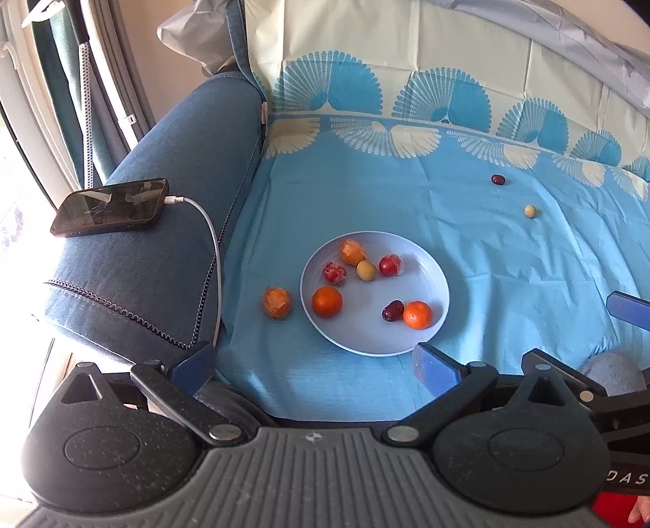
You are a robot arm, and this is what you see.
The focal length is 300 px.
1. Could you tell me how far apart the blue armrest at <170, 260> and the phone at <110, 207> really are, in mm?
Close to 105 mm.
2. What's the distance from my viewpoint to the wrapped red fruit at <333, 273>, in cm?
About 39.8 cm.
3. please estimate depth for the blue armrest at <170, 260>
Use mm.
Close to 301 mm.
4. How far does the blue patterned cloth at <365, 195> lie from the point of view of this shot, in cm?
It's roughly 53.6 cm from the lens.
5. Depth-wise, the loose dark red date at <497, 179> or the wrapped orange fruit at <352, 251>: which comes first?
The wrapped orange fruit, I think.
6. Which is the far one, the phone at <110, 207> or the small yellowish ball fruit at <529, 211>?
The small yellowish ball fruit sits farther back.
